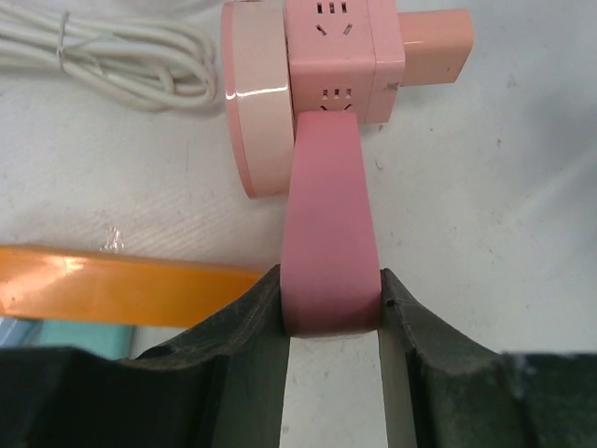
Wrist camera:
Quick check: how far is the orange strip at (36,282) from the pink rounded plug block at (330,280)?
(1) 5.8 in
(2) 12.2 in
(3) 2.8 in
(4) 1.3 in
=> (1) 5.8 in
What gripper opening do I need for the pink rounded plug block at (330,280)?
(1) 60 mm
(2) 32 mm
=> (2) 32 mm
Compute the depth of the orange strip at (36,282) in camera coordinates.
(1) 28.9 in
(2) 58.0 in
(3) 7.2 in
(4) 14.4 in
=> (3) 7.2 in
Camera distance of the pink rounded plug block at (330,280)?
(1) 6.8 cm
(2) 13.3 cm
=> (2) 13.3 cm
